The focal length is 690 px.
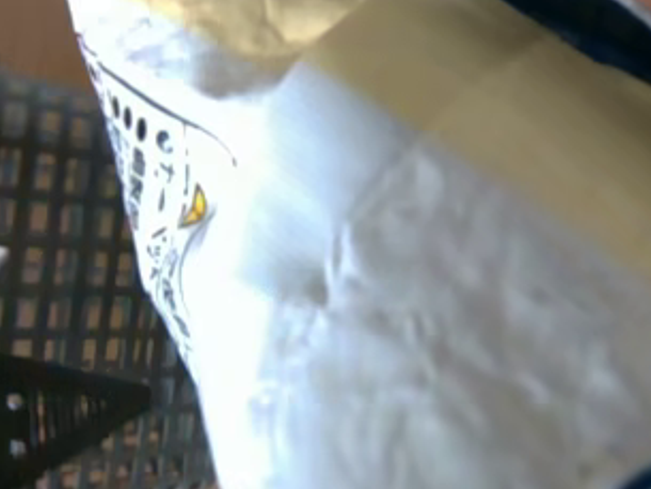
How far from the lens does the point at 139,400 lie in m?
0.377

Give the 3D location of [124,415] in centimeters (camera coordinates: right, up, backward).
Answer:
(-9.8, -8.6, -37.2)

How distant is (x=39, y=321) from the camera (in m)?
0.588

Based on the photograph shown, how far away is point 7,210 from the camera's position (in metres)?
0.561

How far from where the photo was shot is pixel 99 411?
1.204 feet

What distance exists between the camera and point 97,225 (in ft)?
1.940

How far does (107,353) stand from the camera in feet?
2.034

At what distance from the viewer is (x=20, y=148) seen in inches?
22.10

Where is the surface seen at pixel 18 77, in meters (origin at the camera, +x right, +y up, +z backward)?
(-0.231, 0.129, -0.581)

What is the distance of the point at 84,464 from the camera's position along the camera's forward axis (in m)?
0.638

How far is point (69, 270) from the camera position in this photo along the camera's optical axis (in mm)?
590
